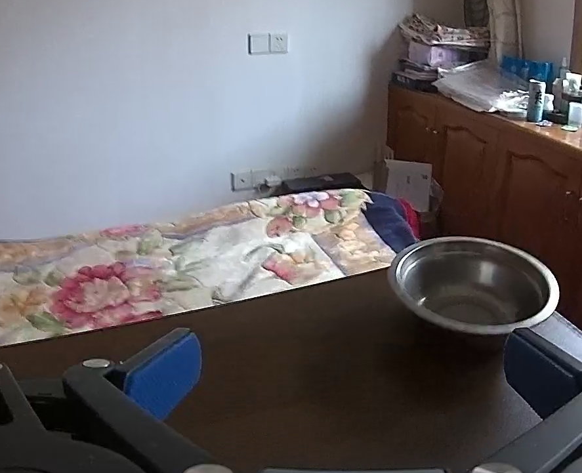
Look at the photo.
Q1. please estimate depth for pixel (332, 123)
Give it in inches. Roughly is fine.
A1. I'd estimate 90 in.

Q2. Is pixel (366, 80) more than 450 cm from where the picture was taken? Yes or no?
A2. no

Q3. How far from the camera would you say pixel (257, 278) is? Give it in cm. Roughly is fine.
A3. 112 cm.

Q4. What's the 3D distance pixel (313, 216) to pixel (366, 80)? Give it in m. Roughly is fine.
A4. It comes to 1.15 m.

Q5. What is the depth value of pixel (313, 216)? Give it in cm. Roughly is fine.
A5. 138 cm or so.

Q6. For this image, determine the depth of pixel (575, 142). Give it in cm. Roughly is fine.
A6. About 130 cm from the camera.

